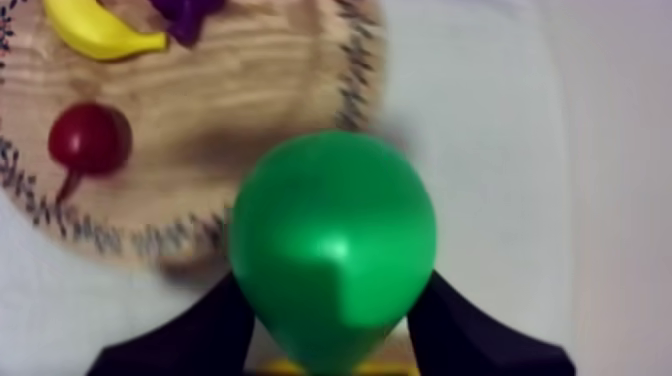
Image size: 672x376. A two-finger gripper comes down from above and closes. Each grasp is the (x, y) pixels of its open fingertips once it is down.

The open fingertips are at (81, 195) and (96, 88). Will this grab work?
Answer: Yes

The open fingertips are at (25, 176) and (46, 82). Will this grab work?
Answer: No

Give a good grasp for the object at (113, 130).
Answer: [[80, 190], [109, 92]]

